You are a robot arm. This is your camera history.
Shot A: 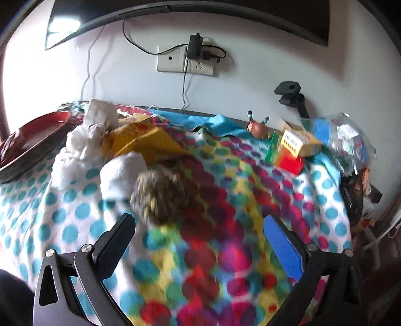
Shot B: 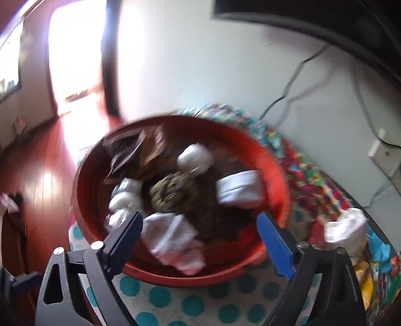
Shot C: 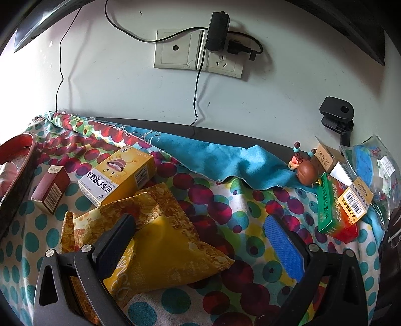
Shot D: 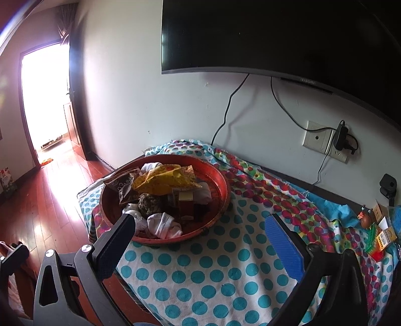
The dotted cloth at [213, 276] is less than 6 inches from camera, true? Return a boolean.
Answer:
false
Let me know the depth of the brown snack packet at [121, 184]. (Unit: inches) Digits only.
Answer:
14.1
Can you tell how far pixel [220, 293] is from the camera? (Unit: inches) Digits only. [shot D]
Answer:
7.5
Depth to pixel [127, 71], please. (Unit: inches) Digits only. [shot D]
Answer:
27.7
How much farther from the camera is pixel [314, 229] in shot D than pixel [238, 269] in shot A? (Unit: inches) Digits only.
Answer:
6.3
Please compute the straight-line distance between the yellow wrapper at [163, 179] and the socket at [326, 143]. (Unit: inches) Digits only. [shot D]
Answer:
18.5
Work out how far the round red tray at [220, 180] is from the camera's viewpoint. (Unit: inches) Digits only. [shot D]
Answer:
16.0
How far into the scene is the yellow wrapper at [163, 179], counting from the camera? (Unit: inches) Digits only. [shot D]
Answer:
11.8
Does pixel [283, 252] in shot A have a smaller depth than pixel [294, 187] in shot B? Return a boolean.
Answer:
true
